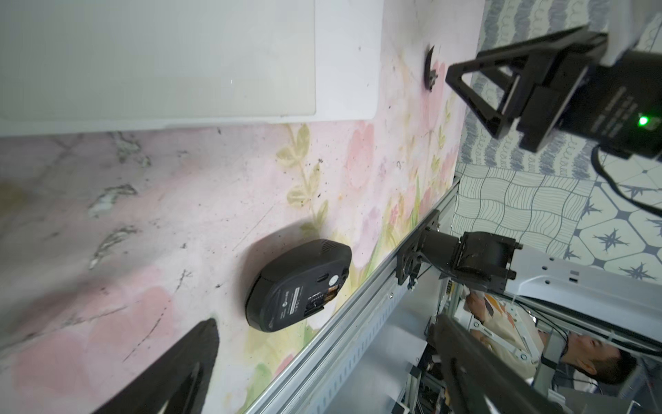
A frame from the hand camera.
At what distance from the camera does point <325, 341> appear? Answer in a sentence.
Point <325, 341> lies at roughly 27.1 cm from the camera.
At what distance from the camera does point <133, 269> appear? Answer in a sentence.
Point <133, 269> lies at roughly 11.0 cm from the camera.
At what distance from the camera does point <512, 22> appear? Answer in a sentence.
Point <512, 22> lies at roughly 51.3 cm from the camera.
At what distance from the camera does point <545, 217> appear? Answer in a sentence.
Point <545, 217> lies at roughly 57.9 cm from the camera.
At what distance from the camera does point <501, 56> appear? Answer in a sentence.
Point <501, 56> lies at roughly 18.6 cm from the camera.
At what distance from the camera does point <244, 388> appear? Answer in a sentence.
Point <244, 388> lies at roughly 18.6 cm from the camera.
